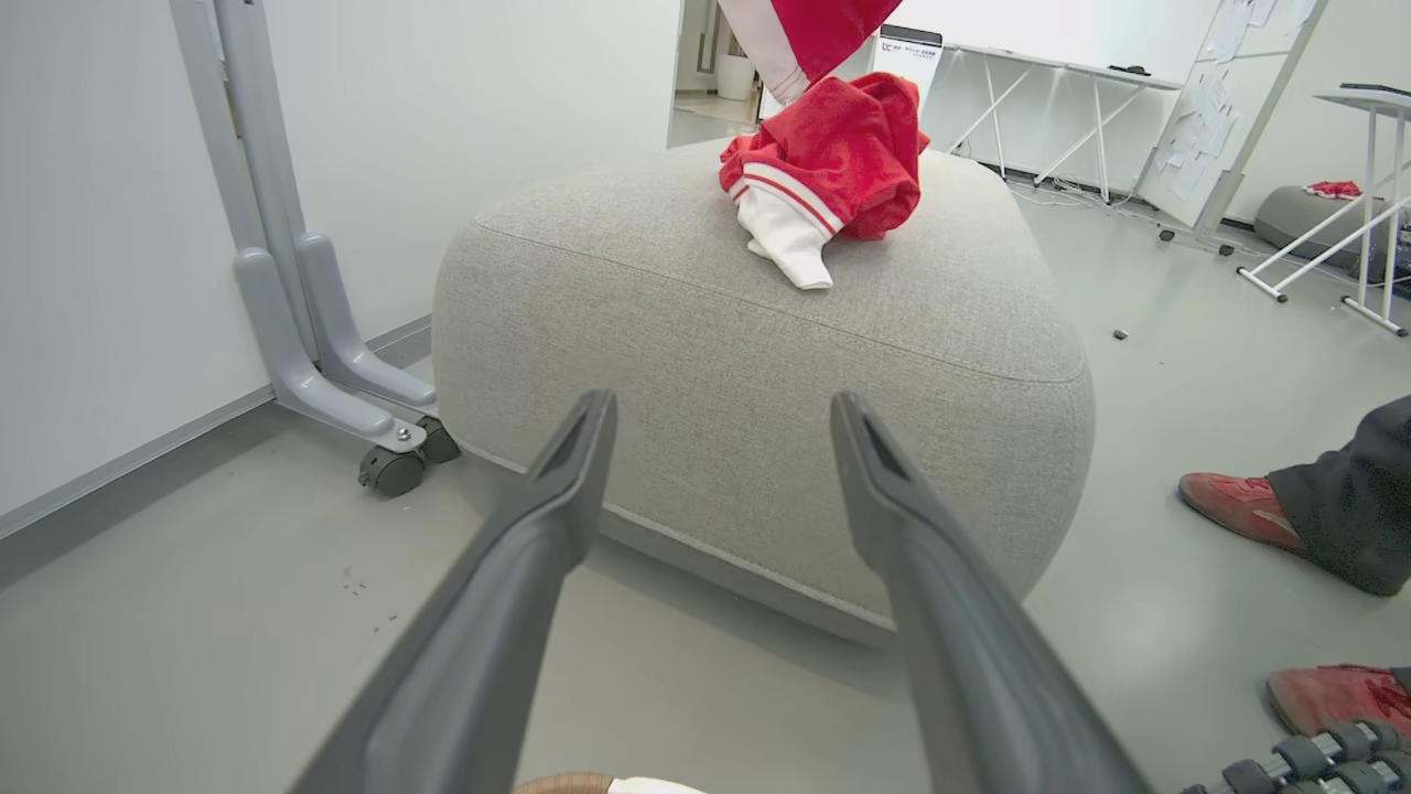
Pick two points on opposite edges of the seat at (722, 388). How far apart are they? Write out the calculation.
Real span ≈ 52.4 cm
Opposite edges: (435, 375), (1094, 407)
Span in pixels = √((1094 − 435)² + (407 − 375)²) = 660 px
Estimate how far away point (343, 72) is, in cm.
57.6
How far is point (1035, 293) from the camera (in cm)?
40.6
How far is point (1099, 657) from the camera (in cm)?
54.0
